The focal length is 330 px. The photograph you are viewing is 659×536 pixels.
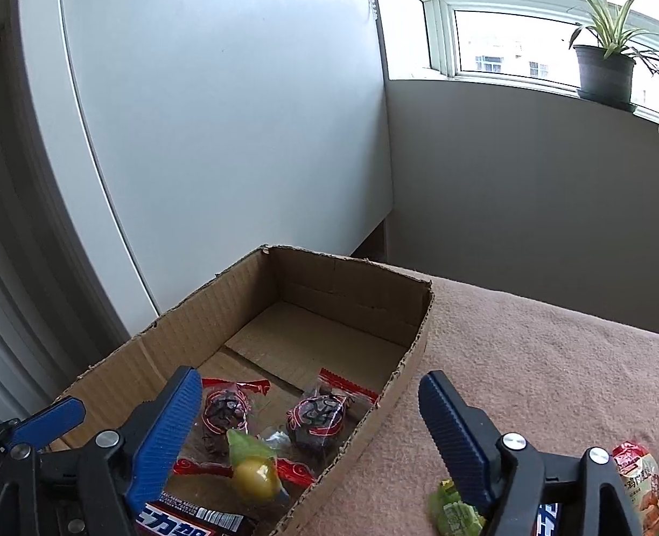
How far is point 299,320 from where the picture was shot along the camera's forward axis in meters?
0.298

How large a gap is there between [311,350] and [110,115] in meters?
0.260

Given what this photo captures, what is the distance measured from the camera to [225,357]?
0.267 metres

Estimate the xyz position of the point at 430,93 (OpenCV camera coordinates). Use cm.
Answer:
(21.6, -36.8, 60.8)

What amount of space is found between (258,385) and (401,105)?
2.135 ft

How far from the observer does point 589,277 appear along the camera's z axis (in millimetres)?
592

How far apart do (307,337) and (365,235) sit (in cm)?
44.0

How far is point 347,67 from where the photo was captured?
1.662ft

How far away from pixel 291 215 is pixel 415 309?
0.884 feet

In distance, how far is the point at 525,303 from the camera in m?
0.285

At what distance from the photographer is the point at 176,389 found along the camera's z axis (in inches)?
3.63

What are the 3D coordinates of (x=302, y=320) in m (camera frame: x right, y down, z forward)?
(-0.024, 0.047, 0.297)

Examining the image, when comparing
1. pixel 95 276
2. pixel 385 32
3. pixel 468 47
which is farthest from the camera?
pixel 468 47

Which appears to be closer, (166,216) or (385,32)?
(166,216)

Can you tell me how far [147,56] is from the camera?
0.716 feet

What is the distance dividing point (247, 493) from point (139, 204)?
245 millimetres

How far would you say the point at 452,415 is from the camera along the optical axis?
8.6cm

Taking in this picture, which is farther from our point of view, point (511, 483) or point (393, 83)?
point (393, 83)

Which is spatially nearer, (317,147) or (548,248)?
(317,147)

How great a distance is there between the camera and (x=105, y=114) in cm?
20.4

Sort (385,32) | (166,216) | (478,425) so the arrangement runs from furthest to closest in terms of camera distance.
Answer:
1. (385,32)
2. (166,216)
3. (478,425)

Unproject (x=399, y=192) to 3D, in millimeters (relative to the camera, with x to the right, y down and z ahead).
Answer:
(167, -179, 767)

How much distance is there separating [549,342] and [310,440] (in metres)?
0.219
